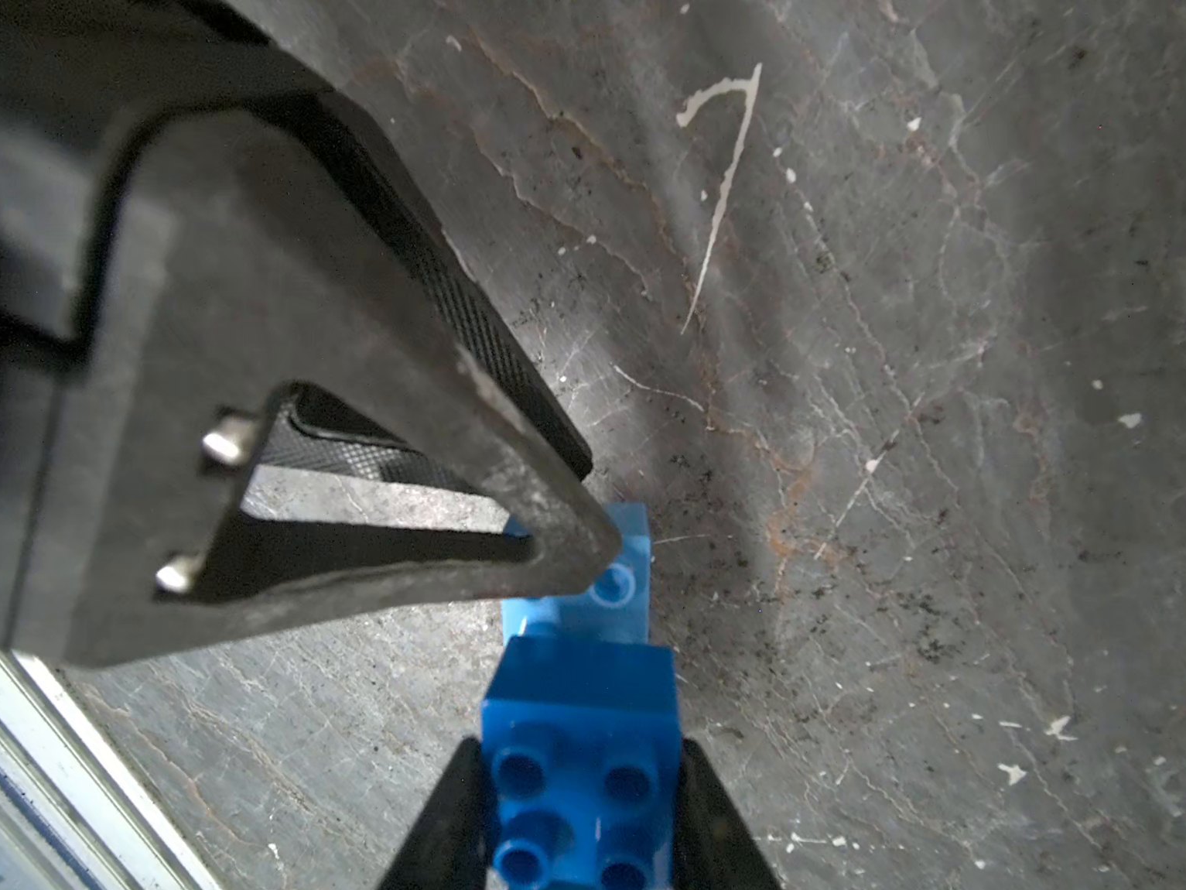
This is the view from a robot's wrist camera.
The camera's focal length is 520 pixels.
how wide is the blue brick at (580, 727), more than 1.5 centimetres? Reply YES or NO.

YES

